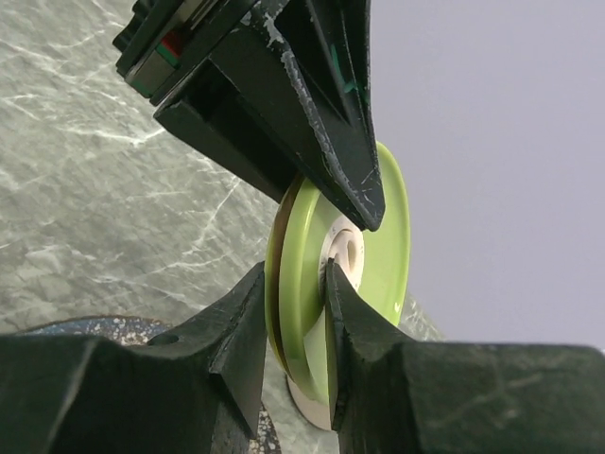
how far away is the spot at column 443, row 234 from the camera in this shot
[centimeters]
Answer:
61.7 centimetres
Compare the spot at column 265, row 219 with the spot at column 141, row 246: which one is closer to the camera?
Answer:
the spot at column 141, row 246
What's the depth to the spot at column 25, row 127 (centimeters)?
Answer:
31.8 centimetres
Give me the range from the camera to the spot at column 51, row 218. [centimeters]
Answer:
29.7 centimetres
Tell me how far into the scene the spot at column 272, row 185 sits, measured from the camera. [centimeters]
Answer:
14.1 centimetres
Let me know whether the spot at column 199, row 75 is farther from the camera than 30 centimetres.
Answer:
nope
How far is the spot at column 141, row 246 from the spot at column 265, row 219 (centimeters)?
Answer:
17.8 centimetres
